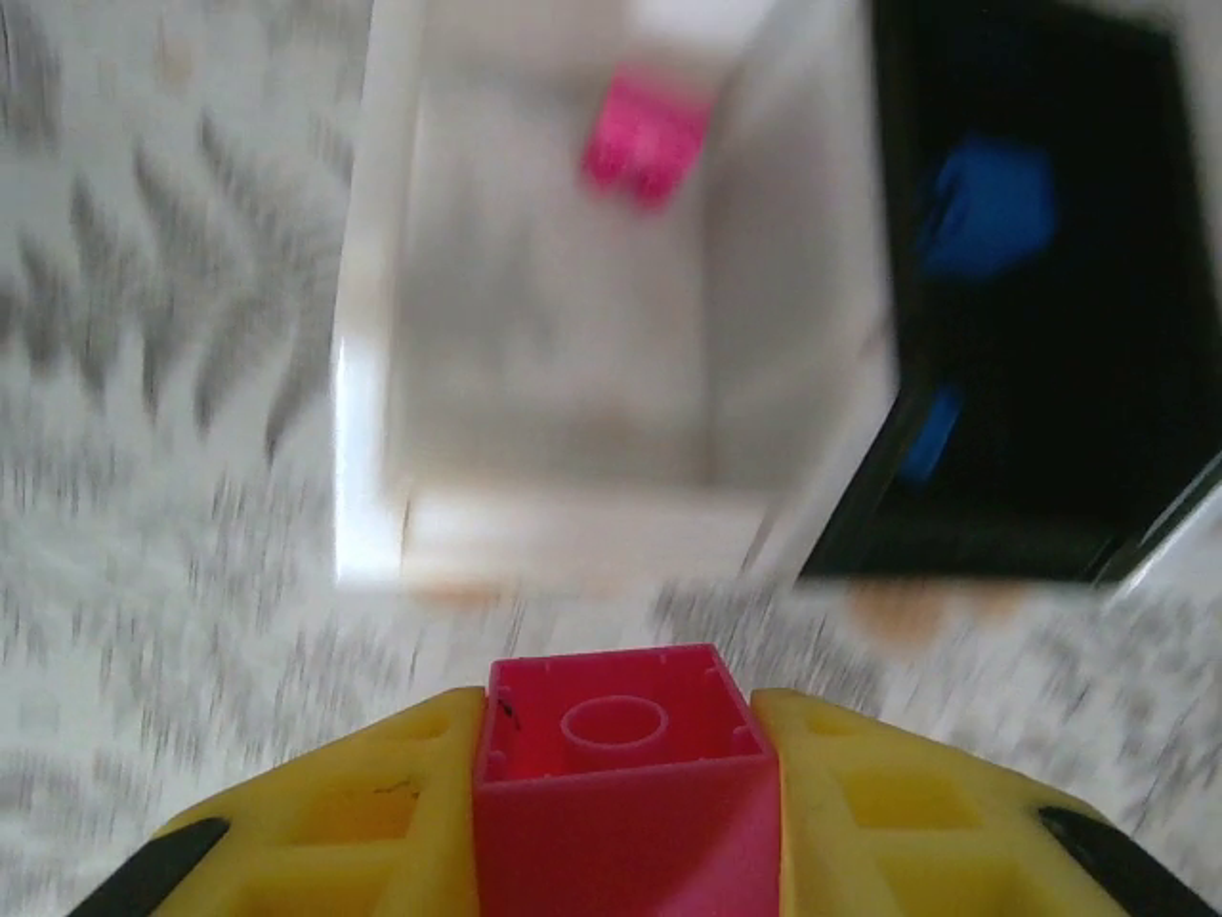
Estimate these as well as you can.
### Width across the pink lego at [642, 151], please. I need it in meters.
Roughly 0.033 m.

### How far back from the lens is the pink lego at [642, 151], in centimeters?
Roughly 22.7 cm.

